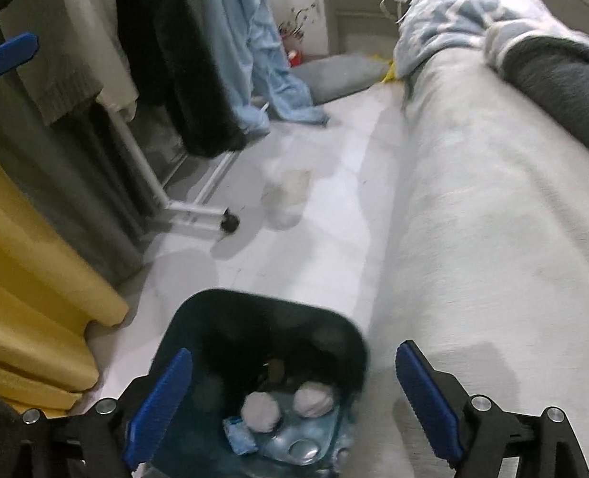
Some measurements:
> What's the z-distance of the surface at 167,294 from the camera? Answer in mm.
663 millimetres or so.
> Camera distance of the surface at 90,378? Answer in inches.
Close to 20.5 inches.
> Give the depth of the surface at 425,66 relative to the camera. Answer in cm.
Looks like 46.7 centimetres.
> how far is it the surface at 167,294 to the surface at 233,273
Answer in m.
Close to 0.176 metres.
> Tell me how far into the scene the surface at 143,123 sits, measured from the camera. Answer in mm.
Roughly 599 millimetres from the viewpoint.
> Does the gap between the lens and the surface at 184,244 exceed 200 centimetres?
no
